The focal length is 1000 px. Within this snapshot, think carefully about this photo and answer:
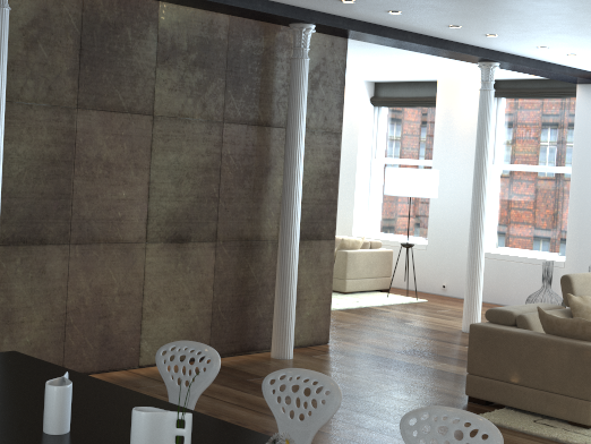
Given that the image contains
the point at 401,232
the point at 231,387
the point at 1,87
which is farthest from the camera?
the point at 401,232

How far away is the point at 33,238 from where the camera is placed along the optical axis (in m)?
7.13

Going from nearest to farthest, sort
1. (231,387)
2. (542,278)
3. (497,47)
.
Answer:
1. (231,387)
2. (497,47)
3. (542,278)

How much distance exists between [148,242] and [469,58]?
434 centimetres

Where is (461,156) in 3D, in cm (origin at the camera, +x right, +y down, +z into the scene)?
(226, -89, 1380)

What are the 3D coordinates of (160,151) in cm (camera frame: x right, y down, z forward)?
(-107, -56, 791)

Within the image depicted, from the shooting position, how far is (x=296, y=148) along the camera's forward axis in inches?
340

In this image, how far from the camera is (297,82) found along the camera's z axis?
861 centimetres

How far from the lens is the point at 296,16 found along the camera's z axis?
27.2ft

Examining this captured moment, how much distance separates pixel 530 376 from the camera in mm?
7226

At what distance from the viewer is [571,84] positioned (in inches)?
513

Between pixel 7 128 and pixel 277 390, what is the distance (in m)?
3.55

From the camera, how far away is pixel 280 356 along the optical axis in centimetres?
873

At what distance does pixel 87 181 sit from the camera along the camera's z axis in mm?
7428

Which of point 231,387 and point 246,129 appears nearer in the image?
point 231,387

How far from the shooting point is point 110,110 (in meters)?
7.52

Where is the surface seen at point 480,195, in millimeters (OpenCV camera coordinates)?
(1968, -287, 10819)

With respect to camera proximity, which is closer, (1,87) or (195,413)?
(195,413)

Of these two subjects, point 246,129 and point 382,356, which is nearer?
point 246,129

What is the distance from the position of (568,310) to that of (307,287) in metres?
2.43

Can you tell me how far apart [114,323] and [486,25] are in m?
4.09

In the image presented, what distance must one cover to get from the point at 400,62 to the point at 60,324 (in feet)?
20.8

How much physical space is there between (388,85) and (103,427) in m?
12.0
